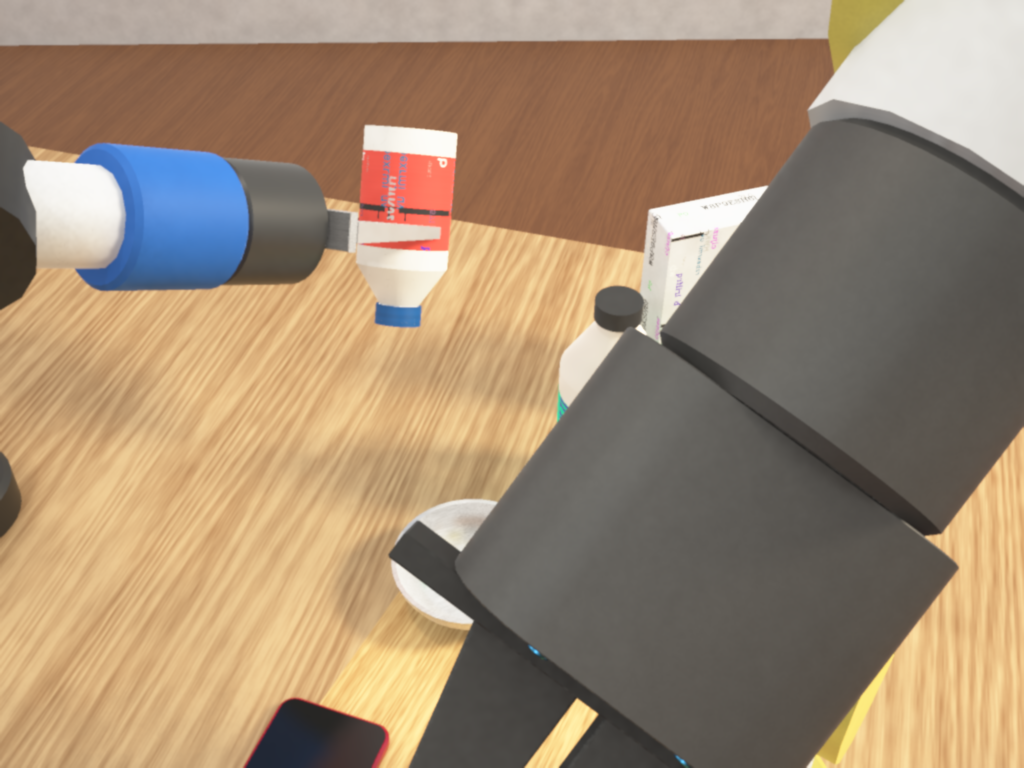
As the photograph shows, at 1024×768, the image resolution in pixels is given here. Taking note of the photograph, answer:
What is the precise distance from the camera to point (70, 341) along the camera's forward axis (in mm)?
966

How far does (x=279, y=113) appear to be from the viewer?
309.0cm

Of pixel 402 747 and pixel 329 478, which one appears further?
pixel 329 478

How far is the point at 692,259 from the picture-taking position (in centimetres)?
80.5

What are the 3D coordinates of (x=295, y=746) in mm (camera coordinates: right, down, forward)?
(-124, 208, 686)

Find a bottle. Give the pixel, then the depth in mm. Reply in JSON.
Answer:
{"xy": [407, 197], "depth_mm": 741}

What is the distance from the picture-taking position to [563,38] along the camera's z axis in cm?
342.0

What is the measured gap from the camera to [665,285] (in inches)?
31.98

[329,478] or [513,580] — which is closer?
[513,580]

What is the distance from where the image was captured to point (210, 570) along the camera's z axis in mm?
792

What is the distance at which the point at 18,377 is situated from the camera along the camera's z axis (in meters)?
0.933

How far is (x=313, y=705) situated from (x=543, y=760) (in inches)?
5.48

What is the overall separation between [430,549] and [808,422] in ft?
0.255

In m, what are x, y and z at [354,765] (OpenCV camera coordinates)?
(-0.089, 0.216, 0.677)

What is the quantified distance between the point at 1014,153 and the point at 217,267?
1.610 feet

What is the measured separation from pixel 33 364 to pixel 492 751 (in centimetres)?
80.2

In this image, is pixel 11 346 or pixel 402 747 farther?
pixel 11 346

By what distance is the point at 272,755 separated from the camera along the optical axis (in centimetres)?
68.1
